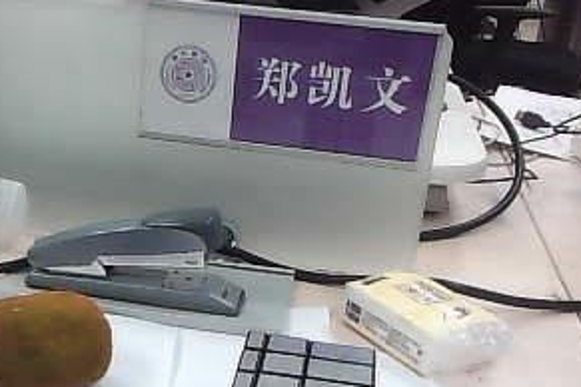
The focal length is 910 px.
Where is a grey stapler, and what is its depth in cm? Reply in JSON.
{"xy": [146, 260], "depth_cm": 54.9}
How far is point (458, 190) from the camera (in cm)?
78.8
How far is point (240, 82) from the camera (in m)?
0.575
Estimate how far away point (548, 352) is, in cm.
53.3
